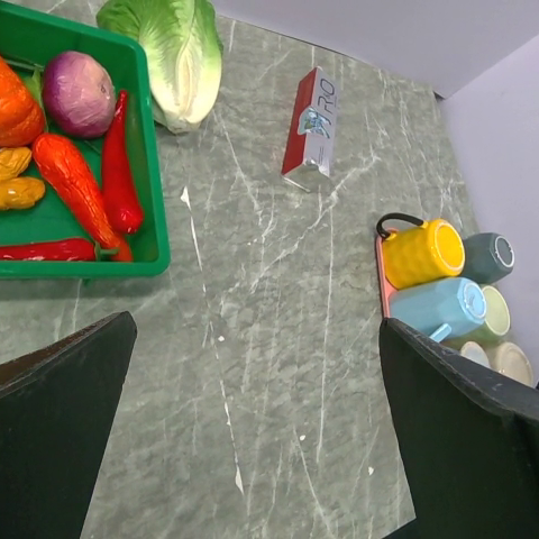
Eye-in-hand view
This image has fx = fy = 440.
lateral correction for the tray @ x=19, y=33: left
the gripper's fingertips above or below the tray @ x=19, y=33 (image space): below
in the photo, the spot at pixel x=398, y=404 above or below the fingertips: below
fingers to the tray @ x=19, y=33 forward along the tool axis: 32.5cm
